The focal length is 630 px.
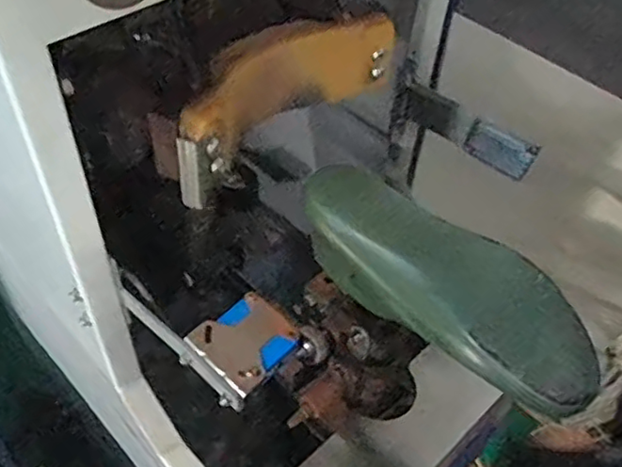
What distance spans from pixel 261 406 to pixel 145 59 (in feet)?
1.548

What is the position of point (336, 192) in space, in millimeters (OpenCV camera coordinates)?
(19, -30, 463)

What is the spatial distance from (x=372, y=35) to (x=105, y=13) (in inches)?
9.09

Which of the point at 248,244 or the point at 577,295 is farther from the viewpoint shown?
the point at 577,295

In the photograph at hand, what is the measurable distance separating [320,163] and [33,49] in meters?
0.526

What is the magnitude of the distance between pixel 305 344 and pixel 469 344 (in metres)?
0.270

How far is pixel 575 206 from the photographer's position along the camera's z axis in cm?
109.3

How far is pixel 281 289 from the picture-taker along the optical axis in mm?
912

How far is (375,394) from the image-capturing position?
0.581 metres

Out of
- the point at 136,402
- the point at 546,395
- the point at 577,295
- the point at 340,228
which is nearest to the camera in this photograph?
the point at 546,395

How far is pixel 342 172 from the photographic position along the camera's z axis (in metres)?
0.473

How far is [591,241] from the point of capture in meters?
1.105

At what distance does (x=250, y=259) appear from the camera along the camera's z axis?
2.998 feet

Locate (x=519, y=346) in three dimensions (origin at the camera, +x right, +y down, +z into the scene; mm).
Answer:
(129, 70, 393)

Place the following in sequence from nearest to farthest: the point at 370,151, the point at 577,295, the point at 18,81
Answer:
the point at 18,81, the point at 370,151, the point at 577,295

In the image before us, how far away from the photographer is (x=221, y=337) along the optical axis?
1.360 ft

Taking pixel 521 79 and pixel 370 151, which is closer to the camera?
pixel 370 151

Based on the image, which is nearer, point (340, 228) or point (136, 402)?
point (340, 228)

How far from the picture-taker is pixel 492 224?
1.204 m

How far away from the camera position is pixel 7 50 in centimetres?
27.8

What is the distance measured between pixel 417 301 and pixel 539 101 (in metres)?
0.735

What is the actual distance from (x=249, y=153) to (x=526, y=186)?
51.4cm

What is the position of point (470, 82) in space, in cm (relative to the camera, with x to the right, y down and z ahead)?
(27.2, -25.7, 107.9)
